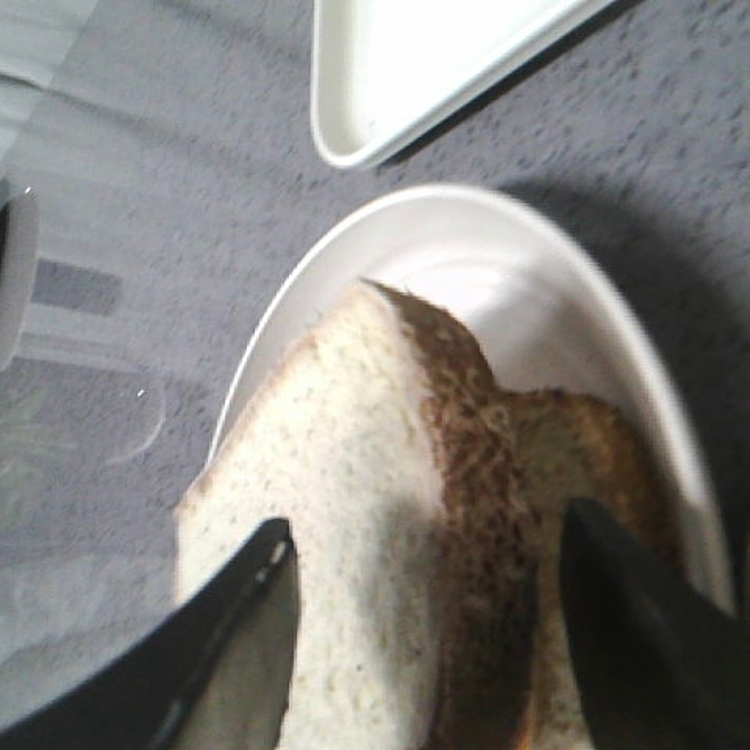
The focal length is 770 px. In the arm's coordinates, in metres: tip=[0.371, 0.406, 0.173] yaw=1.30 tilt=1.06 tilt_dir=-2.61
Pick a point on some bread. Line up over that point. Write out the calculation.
Bread: pixel (419, 480)
Going straight down, the gripper lands at: (439, 568)
Offset right in the picture ≈ -0.006 m
Offset up in the picture ≈ 0.014 m
Picture right, in the arm's axes = (cos(yaw), sin(yaw)) = (cos(1.30), sin(1.30)) = (0.267, 0.964)
Picture up, in the arm's axes = (-sin(yaw), cos(yaw)) = (-0.964, 0.267)
Move = offset right × picture right + offset up × picture up = -0.006 × (0.267, 0.964) + 0.014 × (-0.964, 0.267) = (-0.015, -0.002) m
New position = tip + move = (0.371, 0.406) + (-0.015, -0.002) = (0.356, 0.404) m
Length of the move = √((-0.015)² + (-0.002)²) = 0.015 m
Lined up before moving (within 0.02 m)? 0.015 < 0.02, so yes
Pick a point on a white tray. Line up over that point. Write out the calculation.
White tray: pixel (399, 63)
Going straight down, the gripper lands at: (439, 568)
Offset right in the picture ≈ -0.083 m
Offset up in the picture ≈ 0.166 m
Picture right, in the arm's axes = (cos(yaw), sin(yaw)) = (cos(1.30), sin(1.30)) = (0.267, 0.964)
Picture up, in the arm's axes = (-sin(yaw), cos(yaw)) = (-0.964, 0.267)
Move = offset right × picture right + offset up × picture up = -0.083 × (0.267, 0.964) + 0.166 × (-0.964, 0.267) = (-0.182, -0.036) m
New position = tip + move = (0.371, 0.406) + (-0.182, -0.036) = (0.189, 0.370) m
Length of the move = √((-0.182)² + (-0.036)²) = 0.186 m
Lined up before moving (within 0.02 m)? 0.186 ≥ 0.02, so no
